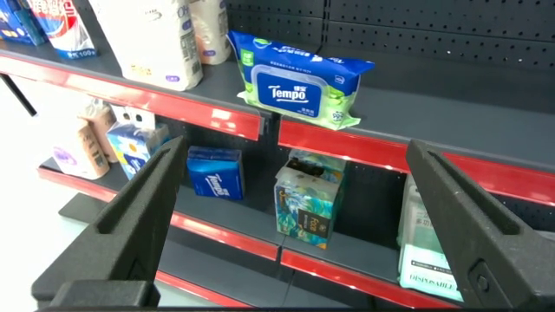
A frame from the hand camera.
Point (534, 90) lies at roughly 46.7 cm from the camera.
The distance separating point (380, 98) and point (463, 16) is roughly 22.7 cm.
Between point (260, 252) and point (196, 266), the one lying at greater depth is point (196, 266).
The photo places point (336, 120) at a depth of 38.2 cm.
